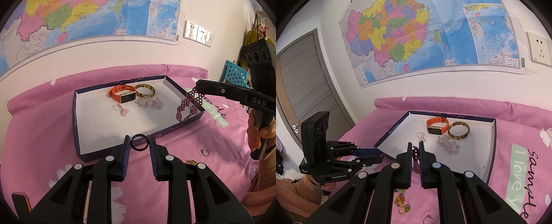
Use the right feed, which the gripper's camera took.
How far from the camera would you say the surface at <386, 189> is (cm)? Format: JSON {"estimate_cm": 5.0}
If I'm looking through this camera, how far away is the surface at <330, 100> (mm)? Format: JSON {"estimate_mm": 1064}
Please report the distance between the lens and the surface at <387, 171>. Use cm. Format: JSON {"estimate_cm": 6.6}
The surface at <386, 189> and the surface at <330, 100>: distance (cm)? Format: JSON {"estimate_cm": 153.3}
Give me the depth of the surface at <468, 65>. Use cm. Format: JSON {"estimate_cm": 25.2}
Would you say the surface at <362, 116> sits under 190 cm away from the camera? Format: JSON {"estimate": true}
